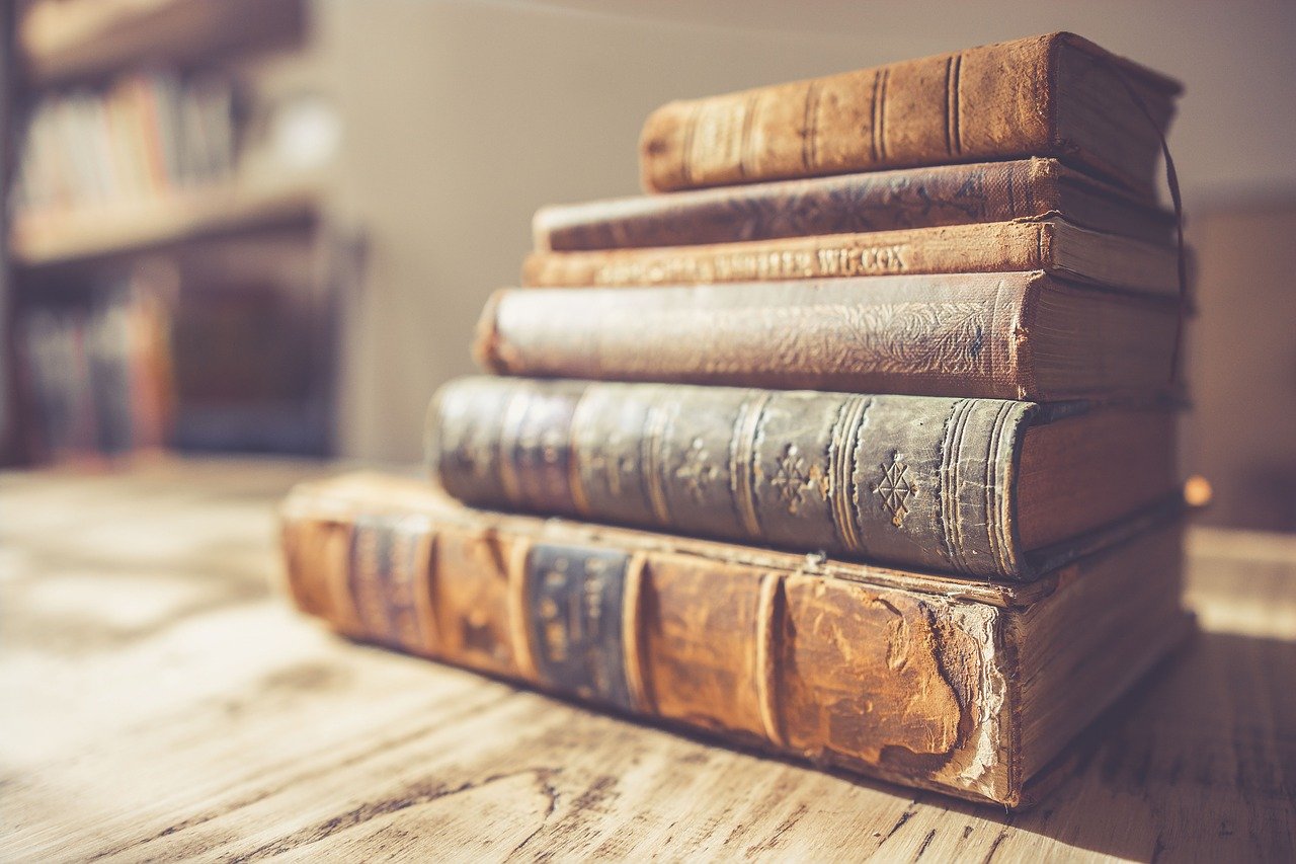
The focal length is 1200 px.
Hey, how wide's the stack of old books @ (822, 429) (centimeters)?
Maybe 26.9 centimeters.
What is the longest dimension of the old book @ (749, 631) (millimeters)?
255 millimeters end to end.
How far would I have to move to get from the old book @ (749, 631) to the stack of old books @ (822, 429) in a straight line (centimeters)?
About 6.2 centimeters apart.
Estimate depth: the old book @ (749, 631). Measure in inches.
Maybe 13.7 inches.
